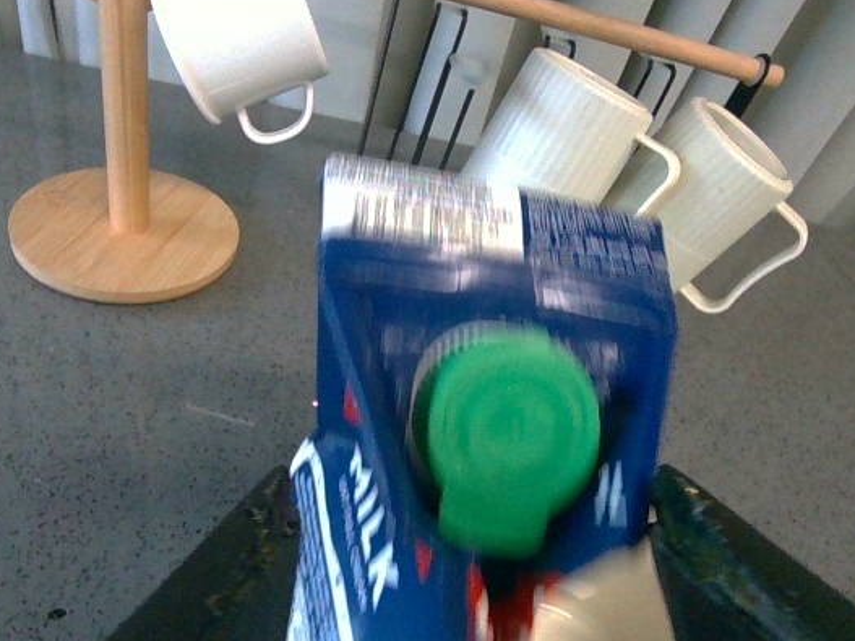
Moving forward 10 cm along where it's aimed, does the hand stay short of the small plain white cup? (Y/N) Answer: Y
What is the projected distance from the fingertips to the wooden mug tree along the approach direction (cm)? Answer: 28.2 cm
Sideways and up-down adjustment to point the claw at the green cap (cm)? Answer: right: 0.5 cm, up: 1.3 cm
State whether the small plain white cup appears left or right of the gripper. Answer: left
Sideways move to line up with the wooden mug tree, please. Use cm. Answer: left: 16.5 cm
